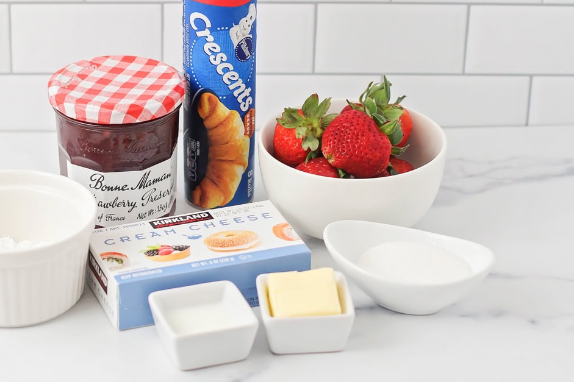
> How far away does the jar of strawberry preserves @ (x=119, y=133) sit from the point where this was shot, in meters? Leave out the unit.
0.807
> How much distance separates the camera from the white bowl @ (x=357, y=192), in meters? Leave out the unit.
0.815
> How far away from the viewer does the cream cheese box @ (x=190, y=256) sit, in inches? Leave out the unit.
30.9
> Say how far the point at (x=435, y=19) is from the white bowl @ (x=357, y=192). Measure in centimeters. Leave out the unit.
22.2
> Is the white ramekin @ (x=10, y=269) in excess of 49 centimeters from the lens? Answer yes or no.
Yes.
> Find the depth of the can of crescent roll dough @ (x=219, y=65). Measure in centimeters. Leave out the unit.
84.1
